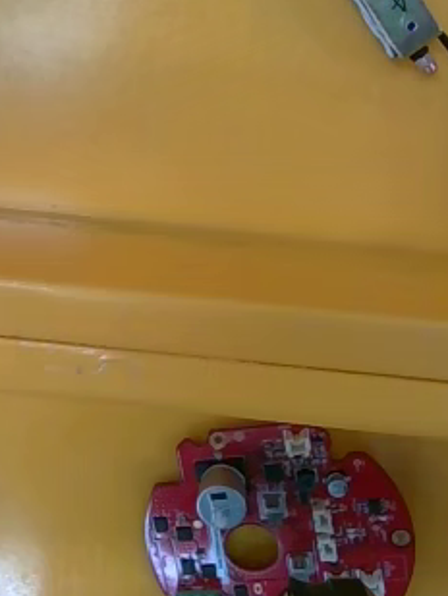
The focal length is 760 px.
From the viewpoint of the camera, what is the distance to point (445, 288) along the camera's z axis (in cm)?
22.7

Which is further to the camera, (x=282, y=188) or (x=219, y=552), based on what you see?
(x=219, y=552)

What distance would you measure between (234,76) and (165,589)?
18.2cm

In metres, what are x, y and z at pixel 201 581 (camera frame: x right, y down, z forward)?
(-0.009, 0.101, 0.279)

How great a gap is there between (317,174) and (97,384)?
104 mm

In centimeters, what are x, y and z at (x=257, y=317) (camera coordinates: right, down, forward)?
(0.8, 0.5, 19.1)

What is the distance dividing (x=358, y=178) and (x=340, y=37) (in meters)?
0.04

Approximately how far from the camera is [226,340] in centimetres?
19.1

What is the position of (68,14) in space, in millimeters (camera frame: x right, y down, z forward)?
(-47, -87, 224)

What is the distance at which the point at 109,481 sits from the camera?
10.60 inches

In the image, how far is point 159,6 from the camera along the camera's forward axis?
0.744 feet

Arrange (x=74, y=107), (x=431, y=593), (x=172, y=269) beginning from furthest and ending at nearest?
(x=431, y=593)
(x=74, y=107)
(x=172, y=269)

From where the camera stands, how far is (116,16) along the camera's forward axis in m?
0.23

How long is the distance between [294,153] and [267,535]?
5.23 inches

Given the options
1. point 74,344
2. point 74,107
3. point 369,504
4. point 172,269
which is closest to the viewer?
point 74,344

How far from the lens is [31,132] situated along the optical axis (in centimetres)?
23.3

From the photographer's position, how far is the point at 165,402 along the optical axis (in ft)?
0.64

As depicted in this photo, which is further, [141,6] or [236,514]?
[236,514]

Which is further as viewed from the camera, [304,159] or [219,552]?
[219,552]

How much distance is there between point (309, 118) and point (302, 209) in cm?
2.9

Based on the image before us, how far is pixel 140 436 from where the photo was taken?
0.871 feet

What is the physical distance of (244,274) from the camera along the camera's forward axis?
214 mm

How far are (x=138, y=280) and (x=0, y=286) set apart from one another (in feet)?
0.12
